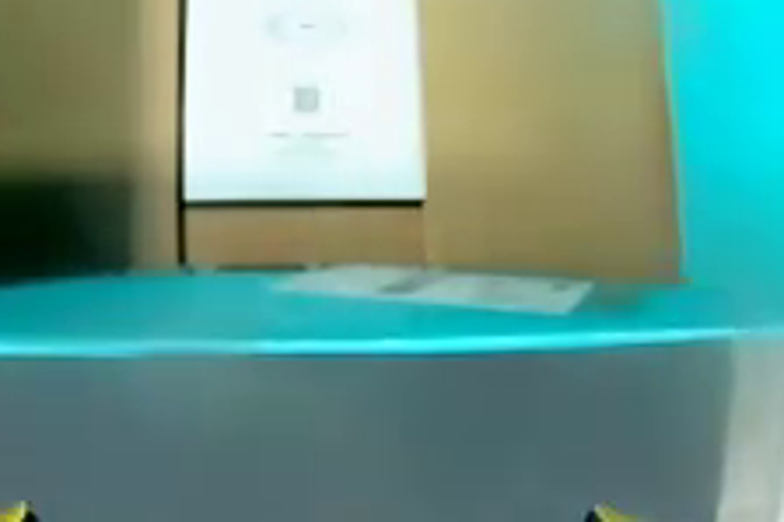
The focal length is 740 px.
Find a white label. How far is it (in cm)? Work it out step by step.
Pixel: (302, 82)
Opposite edges: (187, 43), (418, 43)
Span in the image = 418 - 187 = 231 px
Actual span ≈ 11.3 cm
Depth = focal length * actual span / span in the image = 740 * 11.3 / 231 = 36.2 cm
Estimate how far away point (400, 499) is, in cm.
35.2
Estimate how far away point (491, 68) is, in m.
0.347
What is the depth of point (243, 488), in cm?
35.1
